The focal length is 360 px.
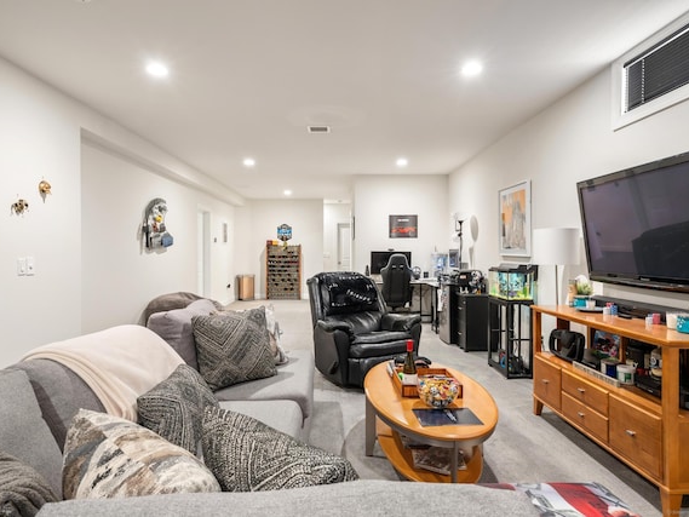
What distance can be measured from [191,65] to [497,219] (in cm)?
372

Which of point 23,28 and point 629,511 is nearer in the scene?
point 629,511

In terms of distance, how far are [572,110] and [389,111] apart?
5.19 feet

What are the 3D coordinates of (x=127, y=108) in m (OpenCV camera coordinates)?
(-2.08, -1.44, 3.43)

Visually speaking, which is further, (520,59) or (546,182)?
(546,182)

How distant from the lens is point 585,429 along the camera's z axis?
2.18 metres

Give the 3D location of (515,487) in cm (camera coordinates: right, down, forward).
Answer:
(57, 76, 120)

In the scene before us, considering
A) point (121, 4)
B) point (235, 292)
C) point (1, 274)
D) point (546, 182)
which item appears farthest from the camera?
point (235, 292)

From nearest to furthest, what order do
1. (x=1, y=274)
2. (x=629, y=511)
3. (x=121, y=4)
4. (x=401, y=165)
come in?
(x=629, y=511) → (x=121, y=4) → (x=1, y=274) → (x=401, y=165)

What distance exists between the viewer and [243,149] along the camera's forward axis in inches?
191

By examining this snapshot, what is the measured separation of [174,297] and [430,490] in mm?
4818

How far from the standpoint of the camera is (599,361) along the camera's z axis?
2294mm

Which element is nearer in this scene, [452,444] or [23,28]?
[452,444]

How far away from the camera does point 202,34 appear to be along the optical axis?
2277 mm

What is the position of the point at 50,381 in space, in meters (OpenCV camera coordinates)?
(-0.95, 0.40, 1.15)

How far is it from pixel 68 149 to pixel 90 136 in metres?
0.50

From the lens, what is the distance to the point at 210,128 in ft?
13.2

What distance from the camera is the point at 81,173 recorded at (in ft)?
11.8

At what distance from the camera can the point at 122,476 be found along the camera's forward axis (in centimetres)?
73

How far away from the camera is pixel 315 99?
3259mm

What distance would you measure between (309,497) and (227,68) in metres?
2.92

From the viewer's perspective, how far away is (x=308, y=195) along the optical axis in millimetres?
8753

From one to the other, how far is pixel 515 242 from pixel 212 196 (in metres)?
5.84
